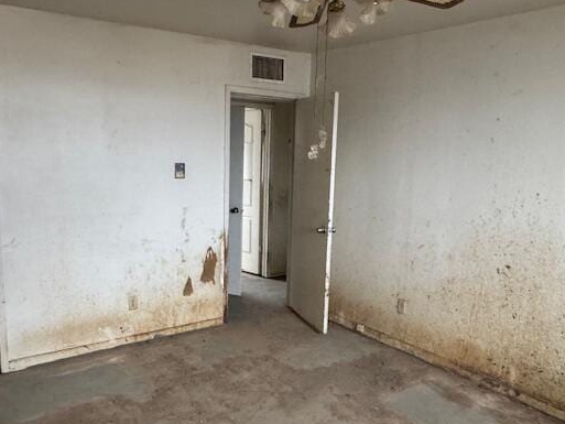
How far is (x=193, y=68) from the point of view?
3.62 meters

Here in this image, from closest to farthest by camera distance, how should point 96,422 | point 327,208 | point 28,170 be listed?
point 96,422 → point 28,170 → point 327,208

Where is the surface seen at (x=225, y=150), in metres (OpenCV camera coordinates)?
(-0.47, -0.50, 3.86)

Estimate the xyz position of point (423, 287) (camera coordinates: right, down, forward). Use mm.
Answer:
(1021, 550, 3320)

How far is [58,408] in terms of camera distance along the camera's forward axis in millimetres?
2654

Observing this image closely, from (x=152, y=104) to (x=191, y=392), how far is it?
204 centimetres

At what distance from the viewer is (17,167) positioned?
3.03m

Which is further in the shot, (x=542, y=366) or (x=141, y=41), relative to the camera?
(x=141, y=41)

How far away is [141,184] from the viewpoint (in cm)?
350

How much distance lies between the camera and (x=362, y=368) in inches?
126

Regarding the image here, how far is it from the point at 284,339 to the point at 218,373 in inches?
29.1

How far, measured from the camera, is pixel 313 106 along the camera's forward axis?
12.8 feet

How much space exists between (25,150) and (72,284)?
944mm

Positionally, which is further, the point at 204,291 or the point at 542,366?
the point at 204,291

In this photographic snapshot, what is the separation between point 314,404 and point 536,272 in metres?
1.52

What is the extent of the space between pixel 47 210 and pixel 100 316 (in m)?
0.85

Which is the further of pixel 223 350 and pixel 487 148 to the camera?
pixel 223 350

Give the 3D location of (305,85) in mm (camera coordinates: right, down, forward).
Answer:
(207, -1117, 4147)

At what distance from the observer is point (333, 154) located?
351 cm

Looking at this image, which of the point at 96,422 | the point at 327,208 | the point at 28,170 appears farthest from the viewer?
the point at 327,208

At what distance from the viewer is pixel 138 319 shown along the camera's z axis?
11.8 ft

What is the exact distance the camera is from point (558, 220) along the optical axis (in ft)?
8.37

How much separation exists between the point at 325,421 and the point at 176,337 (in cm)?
160
